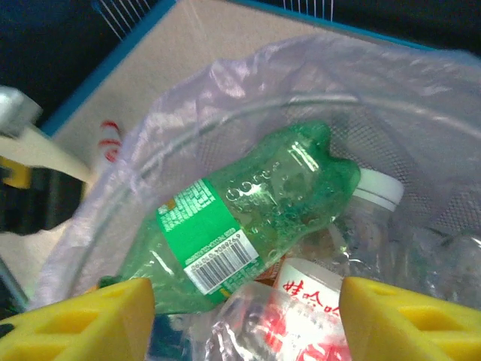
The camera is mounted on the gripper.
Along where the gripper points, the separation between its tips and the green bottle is 1.8 in.
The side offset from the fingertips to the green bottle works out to 0.3 in to the left.
